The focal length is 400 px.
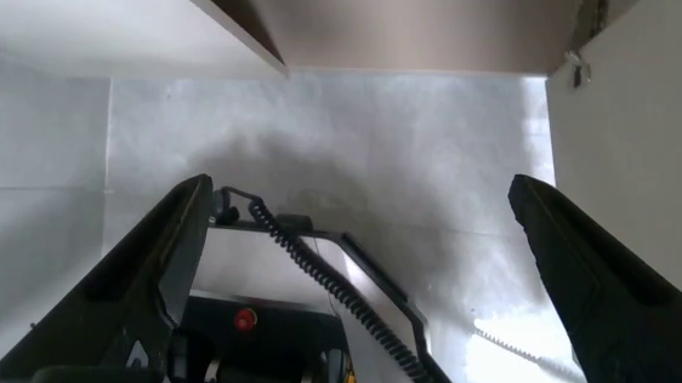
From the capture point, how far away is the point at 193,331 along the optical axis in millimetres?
538

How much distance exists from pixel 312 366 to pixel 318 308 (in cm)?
8.0

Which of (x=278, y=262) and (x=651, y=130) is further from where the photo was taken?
(x=278, y=262)

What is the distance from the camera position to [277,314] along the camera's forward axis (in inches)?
20.10

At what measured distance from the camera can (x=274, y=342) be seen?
51.4 cm

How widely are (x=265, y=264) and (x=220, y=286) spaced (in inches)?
3.03

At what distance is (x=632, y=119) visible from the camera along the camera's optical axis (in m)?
0.33

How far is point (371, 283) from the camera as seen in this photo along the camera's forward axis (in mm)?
501

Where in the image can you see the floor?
(361,201)

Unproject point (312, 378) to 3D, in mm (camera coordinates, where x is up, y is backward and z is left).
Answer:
(-244, -509, 37)

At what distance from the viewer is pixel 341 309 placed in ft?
1.61

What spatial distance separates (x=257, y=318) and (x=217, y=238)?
11.9 cm

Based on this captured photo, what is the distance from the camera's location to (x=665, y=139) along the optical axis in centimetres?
28.8

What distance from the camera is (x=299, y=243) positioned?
1.613ft

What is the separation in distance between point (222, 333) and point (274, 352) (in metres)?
0.08

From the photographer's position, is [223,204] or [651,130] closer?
[651,130]

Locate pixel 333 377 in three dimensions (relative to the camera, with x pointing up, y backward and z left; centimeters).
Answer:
(-24.2, -51.0, 1.1)
